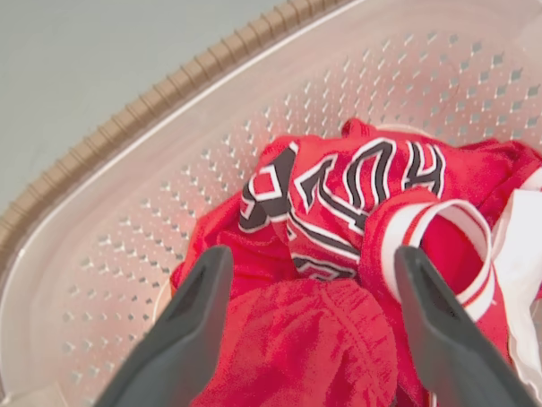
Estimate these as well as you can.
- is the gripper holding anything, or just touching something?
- not clear, its open fingers are over red fabric
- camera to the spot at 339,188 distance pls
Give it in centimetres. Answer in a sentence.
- From the viewpoint of this photo, the spot at 339,188 is 20.5 centimeters away.
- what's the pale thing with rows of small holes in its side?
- a plastic laundry basket
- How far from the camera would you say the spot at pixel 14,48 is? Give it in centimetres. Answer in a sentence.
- In camera coordinates, the spot at pixel 14,48 has a depth of 36.3 centimeters.
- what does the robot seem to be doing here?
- it looks like it's reaching in to pick up clothing.
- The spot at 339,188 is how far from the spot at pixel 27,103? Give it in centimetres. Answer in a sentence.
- In the real scene, the spot at pixel 27,103 and the spot at 339,188 are separated by 26.5 centimeters, point to point.
